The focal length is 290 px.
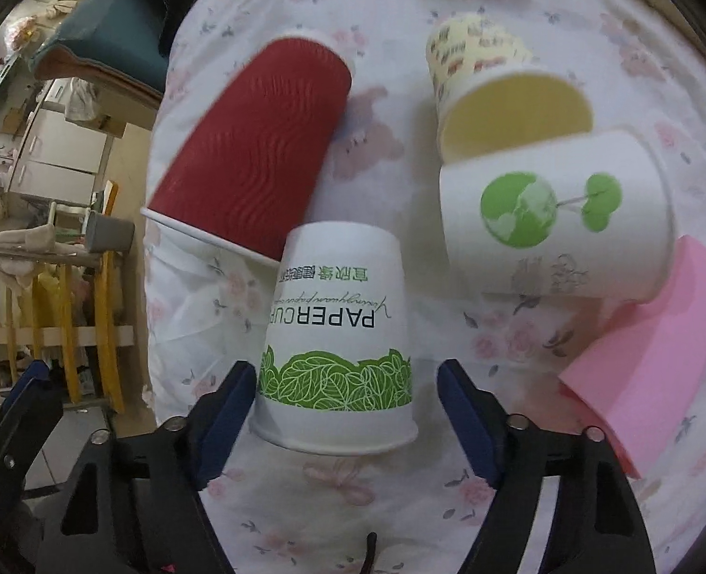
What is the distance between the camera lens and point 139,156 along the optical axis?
1.179m

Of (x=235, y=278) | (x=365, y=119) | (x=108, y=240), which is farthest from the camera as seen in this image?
(x=108, y=240)

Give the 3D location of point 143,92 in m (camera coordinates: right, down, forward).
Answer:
(-0.281, -0.263, 0.248)

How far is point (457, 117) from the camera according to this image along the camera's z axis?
8.4 cm

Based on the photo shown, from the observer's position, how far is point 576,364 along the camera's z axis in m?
0.088

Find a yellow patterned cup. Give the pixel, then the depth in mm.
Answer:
(491, 96), 72 mm

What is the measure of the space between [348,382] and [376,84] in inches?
6.58

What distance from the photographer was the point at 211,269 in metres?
0.191

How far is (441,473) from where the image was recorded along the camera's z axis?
129 mm

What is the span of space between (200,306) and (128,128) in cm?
217.6

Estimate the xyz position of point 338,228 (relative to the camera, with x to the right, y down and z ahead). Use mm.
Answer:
(-5, -21, 106)

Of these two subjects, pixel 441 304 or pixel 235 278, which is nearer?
pixel 441 304

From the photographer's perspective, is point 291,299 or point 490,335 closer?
point 291,299

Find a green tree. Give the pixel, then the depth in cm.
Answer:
(514, 210), 7.5 cm

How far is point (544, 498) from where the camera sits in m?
0.104

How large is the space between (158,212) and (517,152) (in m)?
0.137

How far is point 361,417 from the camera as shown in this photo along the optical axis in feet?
0.284

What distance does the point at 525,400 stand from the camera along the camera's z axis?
0.118 meters

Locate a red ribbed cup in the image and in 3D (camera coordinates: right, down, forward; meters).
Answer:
(255, 158), at (-0.041, -0.054, 0.109)

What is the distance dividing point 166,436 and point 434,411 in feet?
0.394

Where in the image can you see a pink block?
[651, 361]
